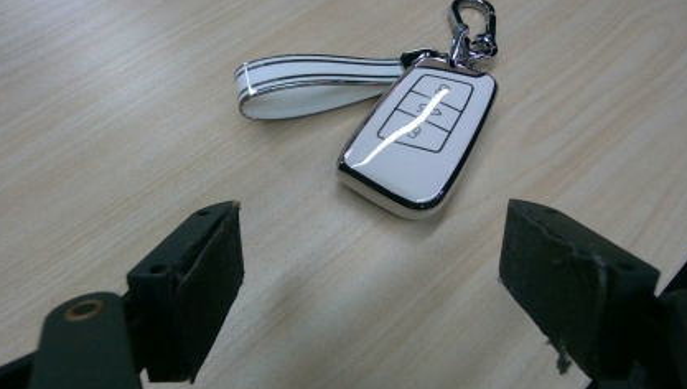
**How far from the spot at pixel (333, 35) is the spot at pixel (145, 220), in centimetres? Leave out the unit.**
11.9

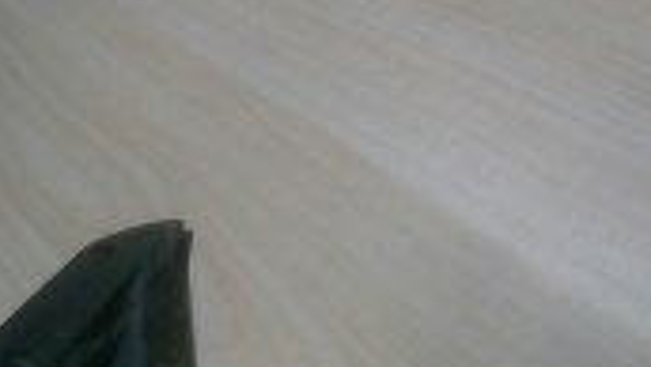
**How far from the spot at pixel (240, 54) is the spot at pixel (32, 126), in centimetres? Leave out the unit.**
6.8

